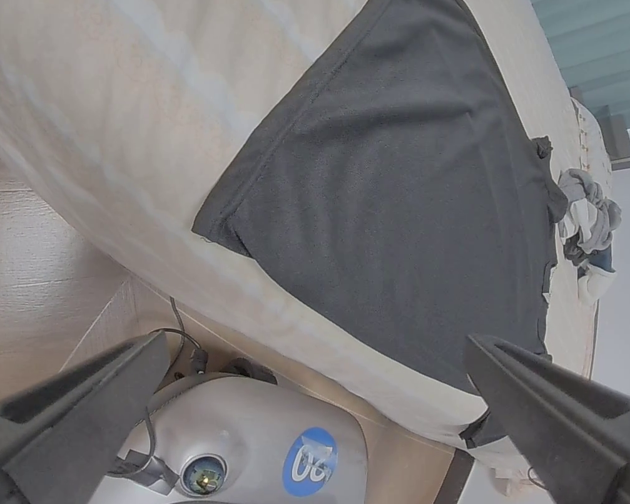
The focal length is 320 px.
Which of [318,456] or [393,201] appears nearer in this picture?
[393,201]

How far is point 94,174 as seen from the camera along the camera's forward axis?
137mm

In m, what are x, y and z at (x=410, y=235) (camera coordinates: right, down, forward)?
(0.072, -0.011, 0.242)

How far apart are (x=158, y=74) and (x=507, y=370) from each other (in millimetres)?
175

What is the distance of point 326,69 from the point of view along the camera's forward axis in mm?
187

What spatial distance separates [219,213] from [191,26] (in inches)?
3.80

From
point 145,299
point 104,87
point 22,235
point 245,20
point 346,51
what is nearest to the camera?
point 104,87

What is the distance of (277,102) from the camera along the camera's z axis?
6.63 inches

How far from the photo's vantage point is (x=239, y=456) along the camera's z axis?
13.25 inches

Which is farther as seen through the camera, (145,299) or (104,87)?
(145,299)

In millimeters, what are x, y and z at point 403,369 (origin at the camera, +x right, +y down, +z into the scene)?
(74, 101, 270)

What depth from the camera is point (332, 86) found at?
18.9 cm

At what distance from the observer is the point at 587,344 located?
103.9 cm

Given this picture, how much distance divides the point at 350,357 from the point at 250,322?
0.266 ft

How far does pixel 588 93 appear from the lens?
134.2cm

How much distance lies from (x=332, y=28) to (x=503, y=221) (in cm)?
31.5

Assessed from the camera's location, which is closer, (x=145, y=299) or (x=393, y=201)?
(x=393, y=201)

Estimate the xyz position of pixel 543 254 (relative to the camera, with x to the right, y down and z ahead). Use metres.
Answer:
(0.412, 0.020, 0.522)

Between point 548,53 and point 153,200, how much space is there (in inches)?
56.98

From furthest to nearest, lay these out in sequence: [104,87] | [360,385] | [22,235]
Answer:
[22,235]
[360,385]
[104,87]

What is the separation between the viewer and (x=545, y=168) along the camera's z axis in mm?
534

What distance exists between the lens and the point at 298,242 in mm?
178

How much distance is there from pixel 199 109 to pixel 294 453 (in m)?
0.407
